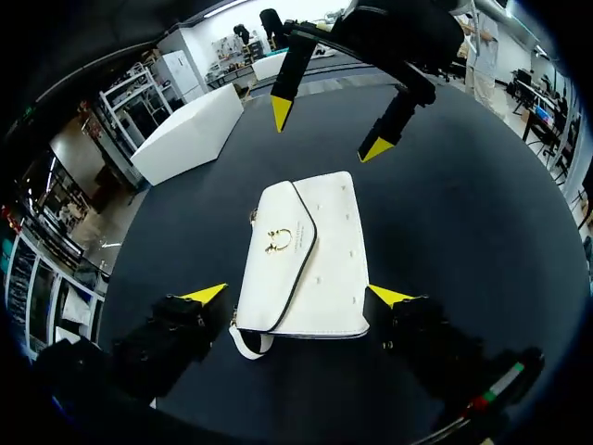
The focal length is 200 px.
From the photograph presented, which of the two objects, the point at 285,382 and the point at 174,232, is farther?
the point at 174,232

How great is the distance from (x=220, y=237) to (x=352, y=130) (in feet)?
1.250

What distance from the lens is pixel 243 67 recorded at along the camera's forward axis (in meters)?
3.730

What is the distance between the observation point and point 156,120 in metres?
2.637

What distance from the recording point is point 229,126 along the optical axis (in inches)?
23.62

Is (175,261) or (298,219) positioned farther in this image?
(175,261)

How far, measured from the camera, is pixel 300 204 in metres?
0.243

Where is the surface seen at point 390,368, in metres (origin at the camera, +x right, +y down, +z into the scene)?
(0.105, 0.163, 0.152)

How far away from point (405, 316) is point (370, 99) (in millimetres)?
670

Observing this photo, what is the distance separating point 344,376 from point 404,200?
26.3 centimetres

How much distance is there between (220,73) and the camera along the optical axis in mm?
3792

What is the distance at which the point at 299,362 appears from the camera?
0.184m

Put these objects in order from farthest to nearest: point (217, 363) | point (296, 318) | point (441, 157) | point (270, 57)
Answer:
point (270, 57) > point (441, 157) > point (217, 363) > point (296, 318)

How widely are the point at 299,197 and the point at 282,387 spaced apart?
243 mm

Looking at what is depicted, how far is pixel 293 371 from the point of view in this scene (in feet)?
0.586

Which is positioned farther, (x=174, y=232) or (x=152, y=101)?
(x=152, y=101)

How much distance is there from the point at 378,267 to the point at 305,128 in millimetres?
408

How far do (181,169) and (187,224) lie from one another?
10.08 inches

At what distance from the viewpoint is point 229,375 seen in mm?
185

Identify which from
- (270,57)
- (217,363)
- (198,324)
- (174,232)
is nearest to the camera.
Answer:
(198,324)

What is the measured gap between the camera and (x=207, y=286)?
0.900ft

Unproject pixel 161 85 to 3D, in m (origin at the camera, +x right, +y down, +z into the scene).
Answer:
(-2.710, -2.727, 2.521)

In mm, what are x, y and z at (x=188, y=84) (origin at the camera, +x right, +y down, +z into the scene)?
(-2485, -3147, 3201)
